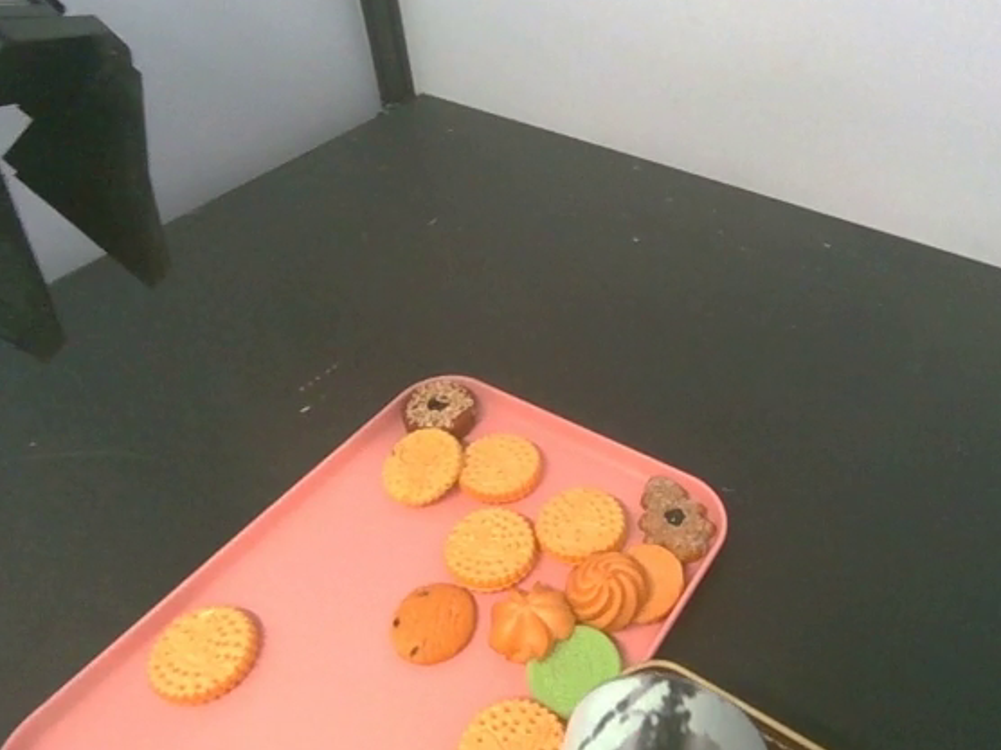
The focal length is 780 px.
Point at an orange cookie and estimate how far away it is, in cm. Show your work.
Location: (490, 544)
Edges: (443, 549), (535, 549)
Size in pixels = 535 - 443 = 92 px
Physical size ~ 4.8 cm
Distance from the camera = focal length * physical size / size in pixels = 780 * 4.8 / 92 = 40.7 cm
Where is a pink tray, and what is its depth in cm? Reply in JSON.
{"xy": [321, 745], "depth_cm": 34.1}
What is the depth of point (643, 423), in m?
0.485
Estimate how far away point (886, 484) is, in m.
0.447
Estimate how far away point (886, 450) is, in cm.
46.8
